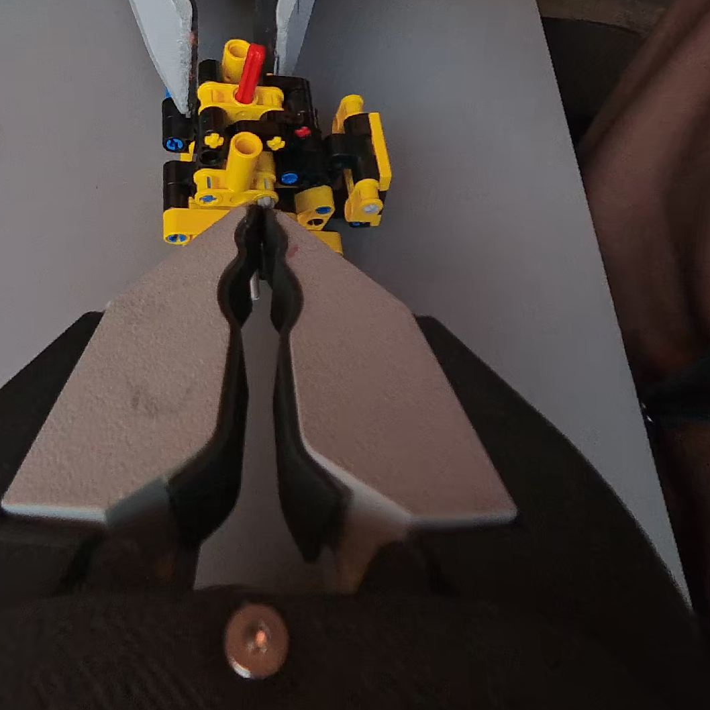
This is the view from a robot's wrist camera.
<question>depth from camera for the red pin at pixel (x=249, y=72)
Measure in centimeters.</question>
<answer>Approx. 12.9 cm</answer>
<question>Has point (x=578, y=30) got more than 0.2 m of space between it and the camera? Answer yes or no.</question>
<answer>Yes</answer>
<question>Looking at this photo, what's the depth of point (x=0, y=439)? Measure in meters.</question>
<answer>Approx. 0.069 m</answer>
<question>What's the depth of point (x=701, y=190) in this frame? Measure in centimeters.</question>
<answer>Approx. 22.1 cm</answer>
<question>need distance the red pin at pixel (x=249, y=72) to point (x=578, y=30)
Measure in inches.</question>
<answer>Approx. 12.7 in</answer>
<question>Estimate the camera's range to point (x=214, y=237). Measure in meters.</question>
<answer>Approx. 0.110 m</answer>
